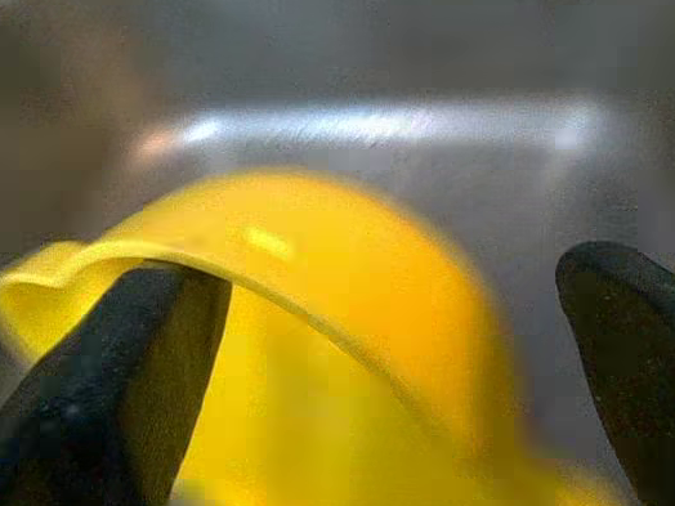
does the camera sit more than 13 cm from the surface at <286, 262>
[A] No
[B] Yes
A
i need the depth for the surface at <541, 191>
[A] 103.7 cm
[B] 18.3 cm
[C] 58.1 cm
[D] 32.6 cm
D
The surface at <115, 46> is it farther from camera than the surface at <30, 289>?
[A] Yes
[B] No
A
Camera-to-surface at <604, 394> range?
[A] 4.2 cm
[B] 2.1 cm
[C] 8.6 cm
C
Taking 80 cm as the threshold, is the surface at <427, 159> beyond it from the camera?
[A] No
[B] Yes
A
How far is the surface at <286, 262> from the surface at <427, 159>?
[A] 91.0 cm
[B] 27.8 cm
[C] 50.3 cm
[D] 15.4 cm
B
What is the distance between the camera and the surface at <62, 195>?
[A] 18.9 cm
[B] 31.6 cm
B
